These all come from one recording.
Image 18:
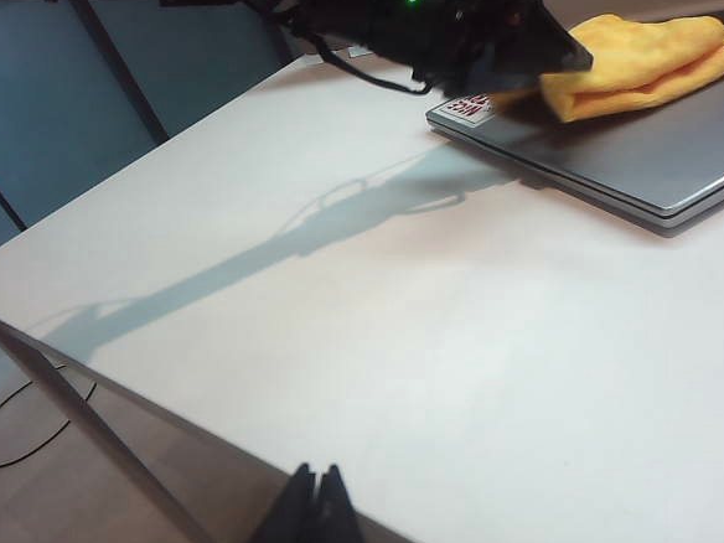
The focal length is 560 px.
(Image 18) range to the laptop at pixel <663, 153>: 0.353 m.
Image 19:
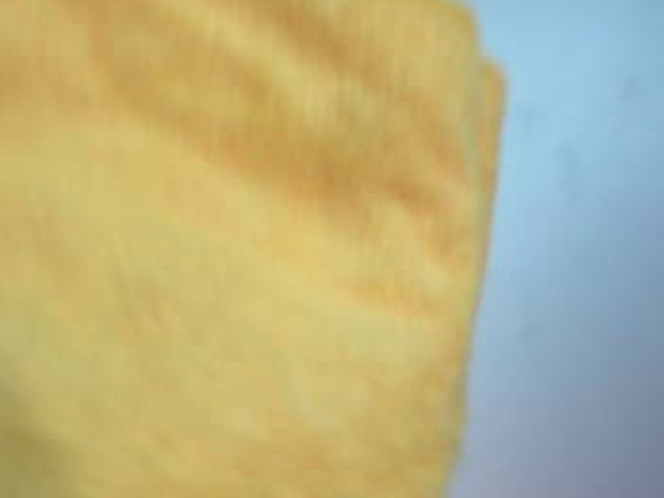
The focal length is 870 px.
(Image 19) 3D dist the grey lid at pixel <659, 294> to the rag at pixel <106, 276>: 0.126 m.
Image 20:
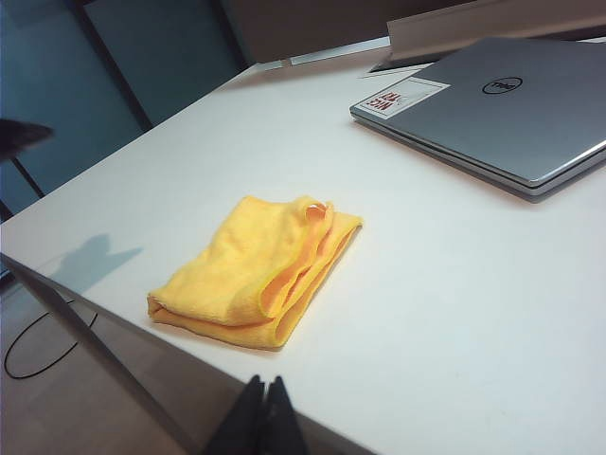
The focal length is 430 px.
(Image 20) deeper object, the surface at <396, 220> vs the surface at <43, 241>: The surface at <43, 241>.
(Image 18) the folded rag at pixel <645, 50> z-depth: 0.424 m.
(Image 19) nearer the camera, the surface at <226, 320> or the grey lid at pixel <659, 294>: The surface at <226, 320>.
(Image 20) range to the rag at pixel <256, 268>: 0.353 m.
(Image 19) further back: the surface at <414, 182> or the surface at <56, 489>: The surface at <414, 182>.
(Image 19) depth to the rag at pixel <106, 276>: 0.129 m.
